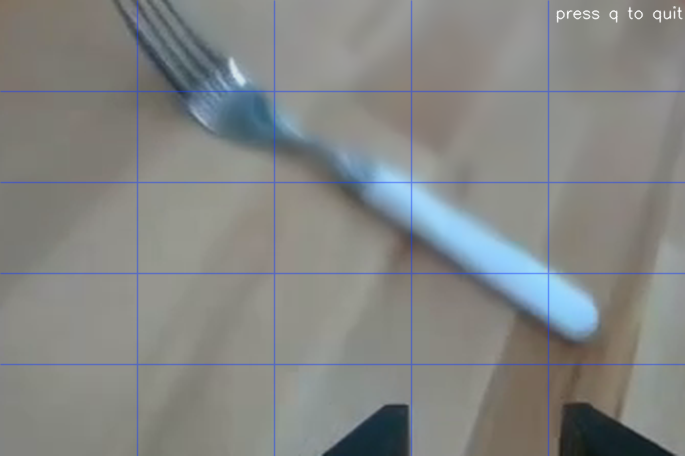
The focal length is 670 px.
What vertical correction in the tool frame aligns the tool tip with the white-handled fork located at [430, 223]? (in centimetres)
up: 1.4 cm

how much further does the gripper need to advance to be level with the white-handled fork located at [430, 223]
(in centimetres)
roughly 10.5 cm

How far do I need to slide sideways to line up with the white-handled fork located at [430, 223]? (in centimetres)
left: 1.2 cm

